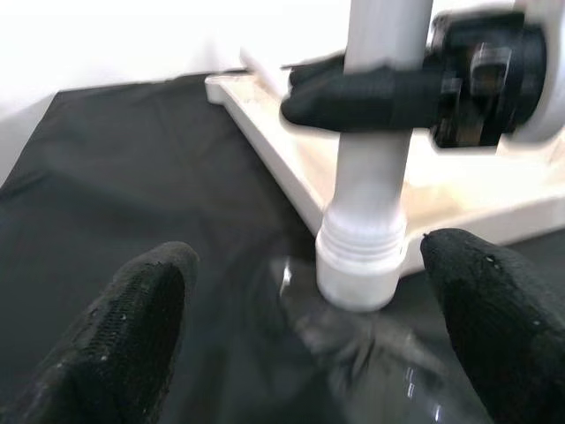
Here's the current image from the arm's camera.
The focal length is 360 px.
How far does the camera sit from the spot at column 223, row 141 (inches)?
17.3in, roughly.
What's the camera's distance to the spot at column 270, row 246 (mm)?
Depth: 283mm.
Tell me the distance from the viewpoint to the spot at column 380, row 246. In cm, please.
Around 20.8cm.
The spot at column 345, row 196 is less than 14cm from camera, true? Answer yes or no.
No
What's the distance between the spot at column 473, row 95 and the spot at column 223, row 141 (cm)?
Straight line: 34.0cm.
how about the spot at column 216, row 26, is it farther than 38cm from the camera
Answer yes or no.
Yes
